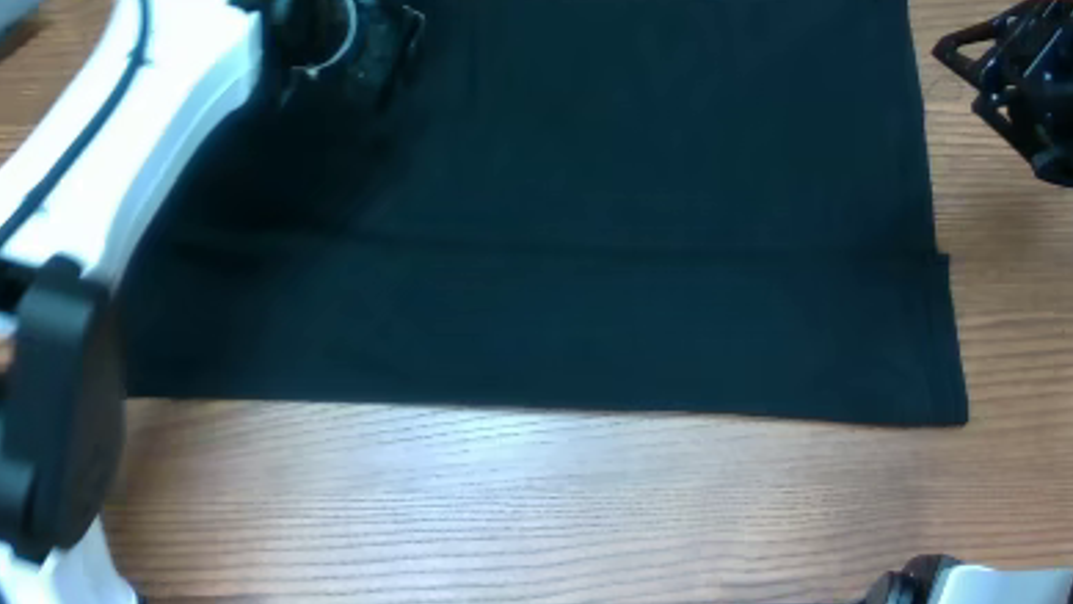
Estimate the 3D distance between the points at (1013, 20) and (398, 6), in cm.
36.2
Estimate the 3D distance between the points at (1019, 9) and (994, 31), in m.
0.02
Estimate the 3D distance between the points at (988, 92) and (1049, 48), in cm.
4.1
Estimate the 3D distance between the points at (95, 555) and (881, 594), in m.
0.44
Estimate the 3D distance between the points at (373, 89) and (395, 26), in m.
0.04
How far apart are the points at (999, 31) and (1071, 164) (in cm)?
8.8
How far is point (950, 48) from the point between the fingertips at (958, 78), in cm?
3.5
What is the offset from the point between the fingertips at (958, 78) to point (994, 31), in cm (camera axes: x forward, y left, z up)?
-5.1, -0.1, 2.5
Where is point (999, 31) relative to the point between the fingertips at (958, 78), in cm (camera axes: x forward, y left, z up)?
-5.3, -0.3, 2.5
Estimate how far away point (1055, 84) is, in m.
0.70
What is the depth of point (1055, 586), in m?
0.57
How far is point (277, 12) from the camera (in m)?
0.61
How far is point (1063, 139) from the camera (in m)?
0.71
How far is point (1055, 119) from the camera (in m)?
0.71
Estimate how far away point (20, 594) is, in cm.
54.3
